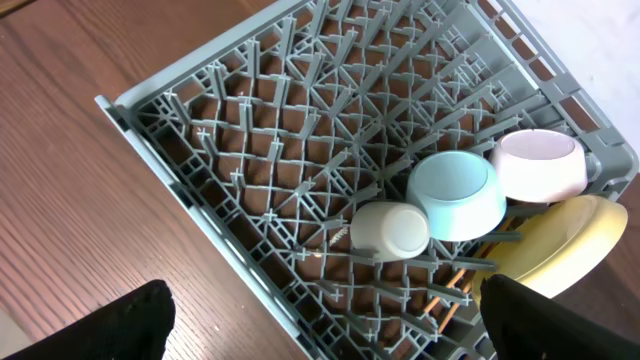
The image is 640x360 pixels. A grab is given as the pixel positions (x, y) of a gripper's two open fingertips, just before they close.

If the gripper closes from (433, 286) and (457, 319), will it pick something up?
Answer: Yes

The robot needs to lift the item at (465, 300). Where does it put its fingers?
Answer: [[434, 282], [462, 317]]

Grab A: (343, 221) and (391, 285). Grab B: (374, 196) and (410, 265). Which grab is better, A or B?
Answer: B

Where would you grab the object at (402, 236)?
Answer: [[388, 195], [390, 270]]

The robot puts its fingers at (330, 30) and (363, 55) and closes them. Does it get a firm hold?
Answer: Yes

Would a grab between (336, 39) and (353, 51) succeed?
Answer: Yes

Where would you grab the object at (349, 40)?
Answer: [[335, 36], [356, 51]]

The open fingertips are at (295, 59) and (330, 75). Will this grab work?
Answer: Yes

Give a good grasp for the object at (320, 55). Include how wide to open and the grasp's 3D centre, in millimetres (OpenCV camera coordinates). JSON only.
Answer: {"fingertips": [[303, 58], [326, 70]], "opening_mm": 36, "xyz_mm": [-10, -160, 448]}

